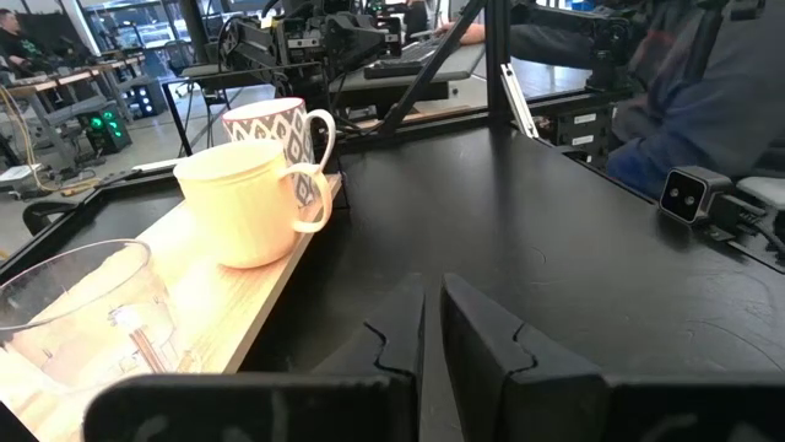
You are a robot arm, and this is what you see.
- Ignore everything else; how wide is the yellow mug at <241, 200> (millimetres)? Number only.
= 107
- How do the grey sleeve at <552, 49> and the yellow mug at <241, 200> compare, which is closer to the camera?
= yellow mug
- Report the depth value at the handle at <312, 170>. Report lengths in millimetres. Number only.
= 308
